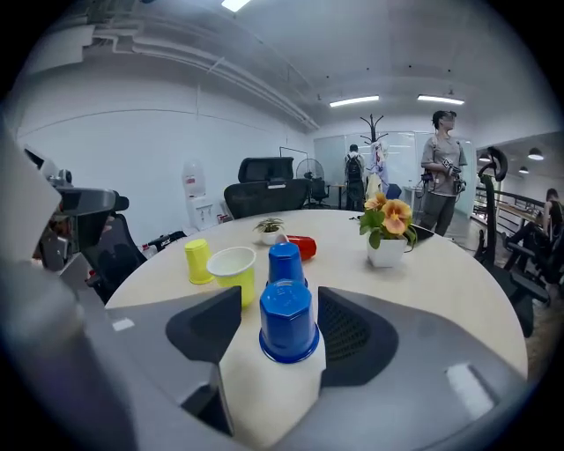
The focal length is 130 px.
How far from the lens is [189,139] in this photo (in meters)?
1.49

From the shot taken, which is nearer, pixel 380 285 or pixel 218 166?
pixel 380 285

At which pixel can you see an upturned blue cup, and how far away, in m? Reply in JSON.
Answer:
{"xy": [288, 321], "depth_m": 0.094}

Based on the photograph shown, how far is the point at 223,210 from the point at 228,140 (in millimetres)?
1221

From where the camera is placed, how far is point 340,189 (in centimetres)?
374.5

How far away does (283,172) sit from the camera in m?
0.76

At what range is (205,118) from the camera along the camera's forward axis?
159.7cm

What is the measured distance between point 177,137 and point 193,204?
0.99m

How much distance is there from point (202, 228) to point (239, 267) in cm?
168.6

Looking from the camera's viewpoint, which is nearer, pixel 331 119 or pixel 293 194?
pixel 293 194

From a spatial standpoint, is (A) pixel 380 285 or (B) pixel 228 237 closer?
(A) pixel 380 285

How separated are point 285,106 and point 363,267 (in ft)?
11.81

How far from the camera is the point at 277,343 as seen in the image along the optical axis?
0.10 meters

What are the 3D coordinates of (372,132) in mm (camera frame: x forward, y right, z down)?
(1288, 1153, -1136)

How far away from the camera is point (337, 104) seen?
251.9 centimetres

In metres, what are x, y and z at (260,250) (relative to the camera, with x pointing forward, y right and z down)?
(0.362, -0.057, 0.079)

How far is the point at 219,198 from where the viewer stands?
2016mm

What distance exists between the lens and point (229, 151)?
2052 millimetres
